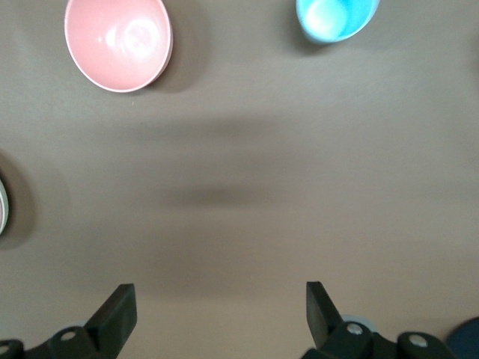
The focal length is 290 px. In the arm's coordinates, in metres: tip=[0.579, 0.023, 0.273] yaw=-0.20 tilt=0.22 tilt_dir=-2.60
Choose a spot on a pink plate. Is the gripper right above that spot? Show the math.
Pink plate: at (118, 39)
Going straight down, the gripper lands at: (261, 174)
Gap right in the picture: about -0.194 m
Gap up in the picture: about 0.186 m
Picture right, in the arm's axes = (cos(yaw), sin(yaw)) = (cos(-0.20), sin(-0.20)) = (0.980, -0.199)
Picture up, in the arm's axes = (-sin(yaw), cos(yaw)) = (0.199, 0.980)
Move = gap right * picture right + gap up * picture up = -0.194 * (0.980, -0.199) + 0.186 * (0.199, 0.980) = (-0.153, 0.221) m
Goal = tip + move = (0.579, 0.023) + (-0.153, 0.221) = (0.426, 0.244) m
Length of the move = sqrt((-0.153)^2 + 0.221^2) = 0.269 m
Lined up (within 0.02 m)? 0.269 >= 0.02, so no
